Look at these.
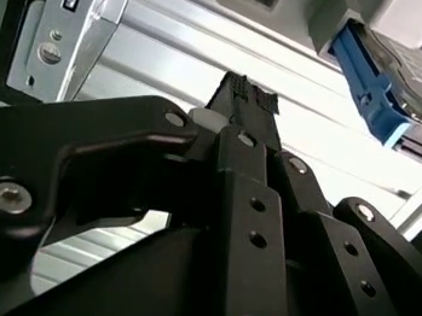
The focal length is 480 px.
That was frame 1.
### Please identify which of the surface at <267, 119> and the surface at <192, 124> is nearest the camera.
The surface at <192, 124>

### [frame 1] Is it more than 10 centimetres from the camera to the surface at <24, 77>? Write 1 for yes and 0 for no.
1

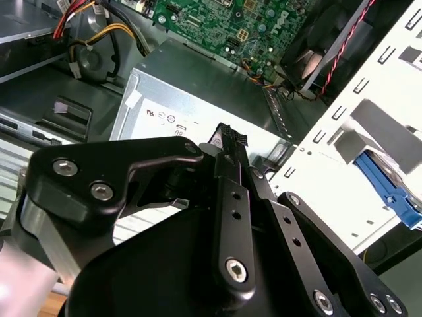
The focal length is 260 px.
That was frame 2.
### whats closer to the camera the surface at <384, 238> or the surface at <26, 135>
The surface at <26, 135>

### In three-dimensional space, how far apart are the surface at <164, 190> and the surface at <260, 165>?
13.2 centimetres

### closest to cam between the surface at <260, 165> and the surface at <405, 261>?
The surface at <260, 165>

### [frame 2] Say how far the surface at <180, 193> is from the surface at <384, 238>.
198.2 centimetres

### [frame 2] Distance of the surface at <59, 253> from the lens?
6.7 centimetres

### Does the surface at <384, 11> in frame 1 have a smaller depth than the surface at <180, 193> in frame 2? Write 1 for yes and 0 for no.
0

